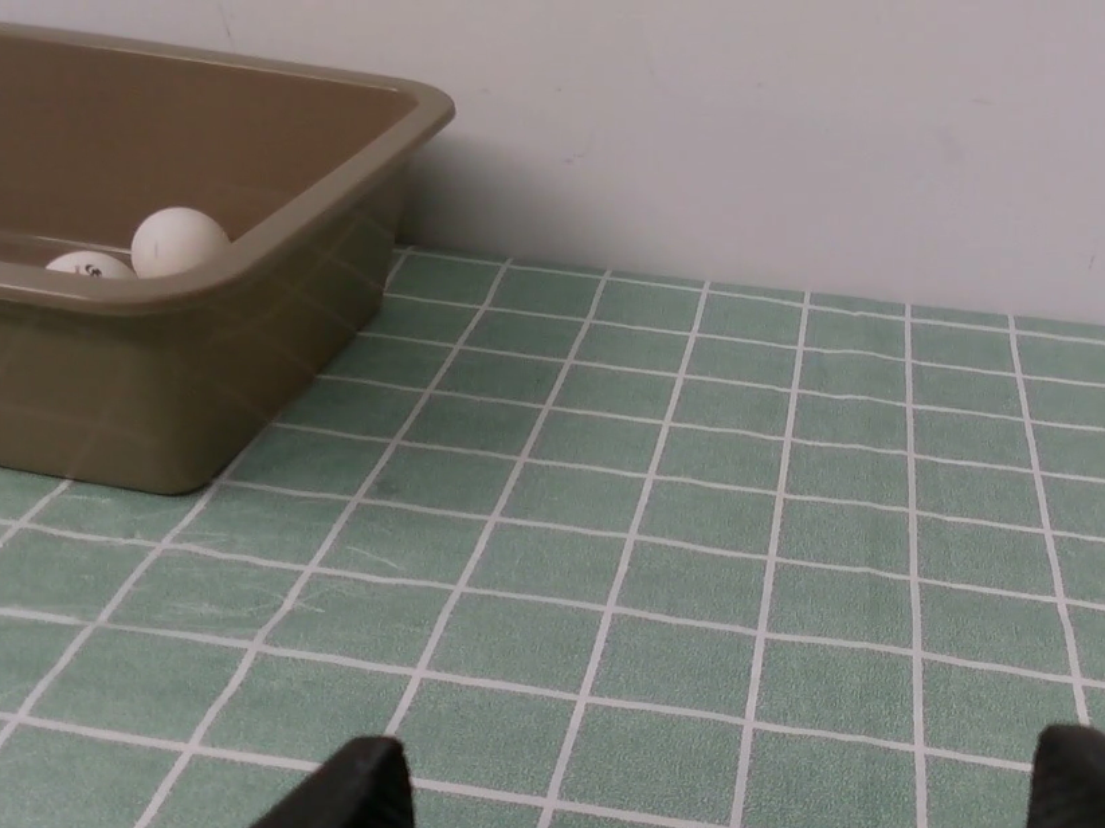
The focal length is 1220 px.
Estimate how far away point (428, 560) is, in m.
0.397
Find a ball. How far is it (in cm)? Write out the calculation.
Position in the image: (177, 239)
Opposite edges: (132, 254), (220, 225)
Size in pixels = √((220 - 132)² + (254 - 225)²) = 93 px
Physical size ≈ 3.7 cm
Distance from the camera = focal length × physical size / size in pixels = 1220 × 3.7 / 93 = 48.5 cm
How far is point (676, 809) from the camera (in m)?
0.317
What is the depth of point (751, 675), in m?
0.363
